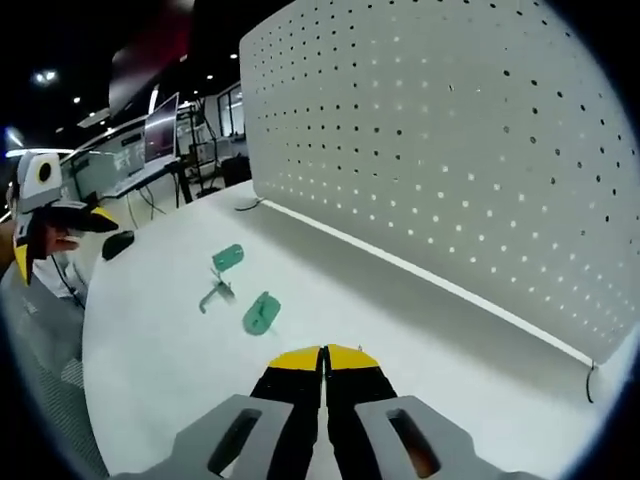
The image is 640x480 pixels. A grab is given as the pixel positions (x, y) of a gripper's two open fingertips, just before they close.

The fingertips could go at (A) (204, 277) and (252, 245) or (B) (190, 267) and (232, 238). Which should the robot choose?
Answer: A

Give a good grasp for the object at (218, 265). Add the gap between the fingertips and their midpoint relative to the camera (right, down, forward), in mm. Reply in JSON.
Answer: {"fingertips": [[210, 271], [248, 251]], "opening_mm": 59, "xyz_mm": [-122, 18, 257]}

